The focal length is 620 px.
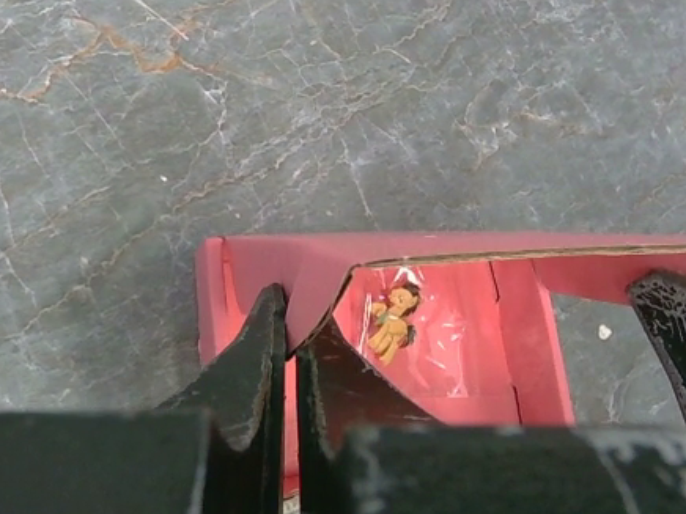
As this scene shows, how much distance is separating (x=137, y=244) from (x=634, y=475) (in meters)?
0.192

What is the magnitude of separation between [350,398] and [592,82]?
0.277 meters

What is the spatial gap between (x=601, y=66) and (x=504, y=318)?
0.154 meters

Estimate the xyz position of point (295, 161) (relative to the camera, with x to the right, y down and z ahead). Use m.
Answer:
(-0.019, -0.037, 0.235)

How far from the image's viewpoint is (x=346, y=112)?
249 millimetres

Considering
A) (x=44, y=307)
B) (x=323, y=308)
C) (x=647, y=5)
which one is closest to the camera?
(x=323, y=308)

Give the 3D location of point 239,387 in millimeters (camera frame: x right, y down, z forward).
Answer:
(-15, 19, 90)

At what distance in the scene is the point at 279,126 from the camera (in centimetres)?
23.5

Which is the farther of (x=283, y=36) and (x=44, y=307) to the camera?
(x=283, y=36)

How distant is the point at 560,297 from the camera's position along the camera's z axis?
0.897ft

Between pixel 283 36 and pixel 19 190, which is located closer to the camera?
pixel 19 190

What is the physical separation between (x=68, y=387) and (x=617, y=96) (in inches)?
11.22

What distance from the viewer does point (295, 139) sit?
23.7 centimetres

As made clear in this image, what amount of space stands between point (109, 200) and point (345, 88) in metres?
0.106

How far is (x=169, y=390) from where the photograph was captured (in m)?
0.200

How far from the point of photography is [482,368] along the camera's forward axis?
24.3cm

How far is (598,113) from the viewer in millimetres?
307

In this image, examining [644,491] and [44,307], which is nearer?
[644,491]

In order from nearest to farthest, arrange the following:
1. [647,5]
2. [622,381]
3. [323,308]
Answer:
[323,308] < [622,381] < [647,5]

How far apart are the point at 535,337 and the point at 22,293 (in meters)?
0.183

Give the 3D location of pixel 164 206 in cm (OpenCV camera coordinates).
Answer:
(-6.2, -1.8, 21.1)

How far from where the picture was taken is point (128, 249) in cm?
20.3

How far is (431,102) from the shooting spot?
10.52 inches
